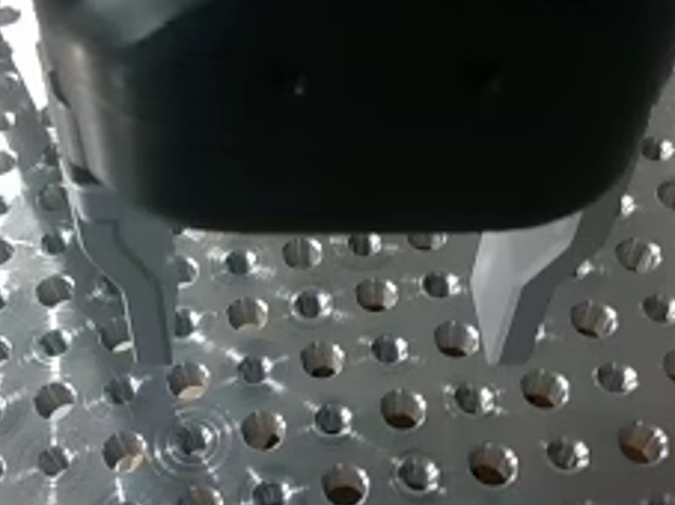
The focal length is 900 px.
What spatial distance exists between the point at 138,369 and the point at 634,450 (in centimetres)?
10.2

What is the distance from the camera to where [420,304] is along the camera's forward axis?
196mm

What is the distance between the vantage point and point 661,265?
0.20 metres

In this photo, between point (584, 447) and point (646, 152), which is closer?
point (584, 447)

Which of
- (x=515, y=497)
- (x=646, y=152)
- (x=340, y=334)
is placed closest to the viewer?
(x=515, y=497)

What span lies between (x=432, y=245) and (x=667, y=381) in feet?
0.18

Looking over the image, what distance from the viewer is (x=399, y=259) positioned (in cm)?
20.3

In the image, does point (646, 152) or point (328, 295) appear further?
point (646, 152)

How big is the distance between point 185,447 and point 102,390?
0.074 ft

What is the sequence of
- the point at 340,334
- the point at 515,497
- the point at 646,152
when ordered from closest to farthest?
1. the point at 515,497
2. the point at 340,334
3. the point at 646,152

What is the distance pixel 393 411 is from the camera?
0.614 feet

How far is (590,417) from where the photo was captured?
18.0 centimetres

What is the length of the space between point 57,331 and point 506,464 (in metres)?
0.10

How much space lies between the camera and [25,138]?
229 mm

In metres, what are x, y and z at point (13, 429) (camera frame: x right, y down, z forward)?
(-0.067, 0.036, 0.180)

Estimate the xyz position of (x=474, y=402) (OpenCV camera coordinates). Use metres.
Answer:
(0.028, 0.031, 0.186)

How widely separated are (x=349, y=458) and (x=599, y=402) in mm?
50

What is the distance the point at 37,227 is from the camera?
0.21 meters

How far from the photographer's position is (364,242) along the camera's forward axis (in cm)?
20.8

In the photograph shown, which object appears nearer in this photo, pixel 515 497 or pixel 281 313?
pixel 515 497

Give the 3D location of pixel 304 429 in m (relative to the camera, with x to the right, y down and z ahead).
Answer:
(-0.006, 0.035, 0.179)

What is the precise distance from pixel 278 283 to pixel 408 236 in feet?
0.10

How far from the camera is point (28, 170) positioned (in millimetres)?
223
